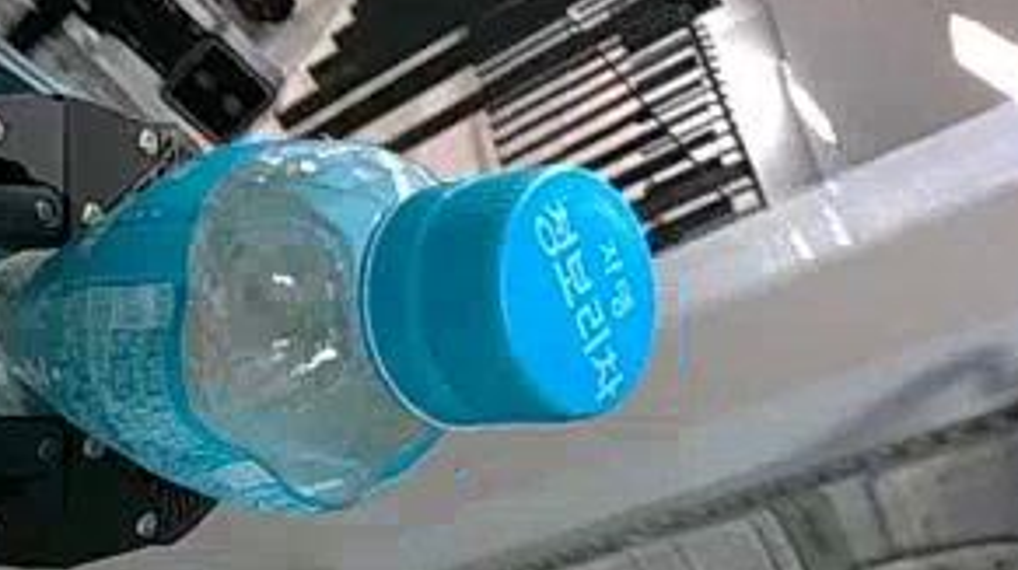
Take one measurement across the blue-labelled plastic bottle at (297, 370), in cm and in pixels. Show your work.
True span ≈ 5.6 cm
Edges: (297, 141), (297, 508)
Span in pixels = 508 - 141 = 367 px
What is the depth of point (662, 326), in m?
0.249
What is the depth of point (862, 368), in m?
0.254
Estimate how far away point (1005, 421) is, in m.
0.263
